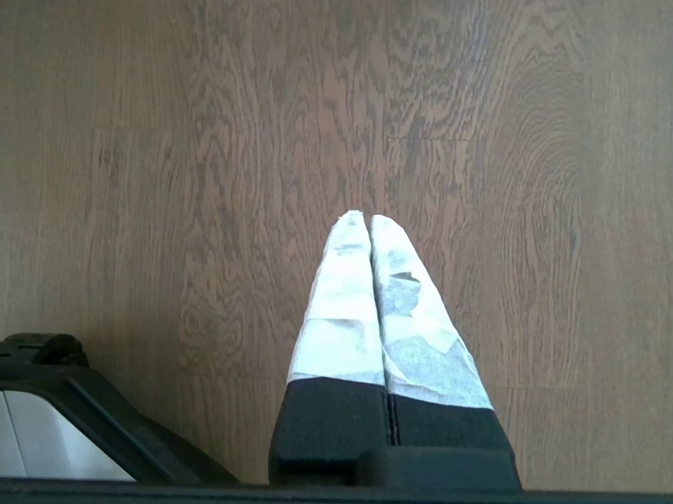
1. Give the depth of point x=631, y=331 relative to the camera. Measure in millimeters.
630 mm.
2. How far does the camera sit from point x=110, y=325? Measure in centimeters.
59.2 cm.
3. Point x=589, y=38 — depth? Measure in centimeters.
62.2 cm.
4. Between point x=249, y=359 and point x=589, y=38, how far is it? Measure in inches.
25.0 in.
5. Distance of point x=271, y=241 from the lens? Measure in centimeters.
60.4 cm.
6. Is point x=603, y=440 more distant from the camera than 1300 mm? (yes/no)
No.
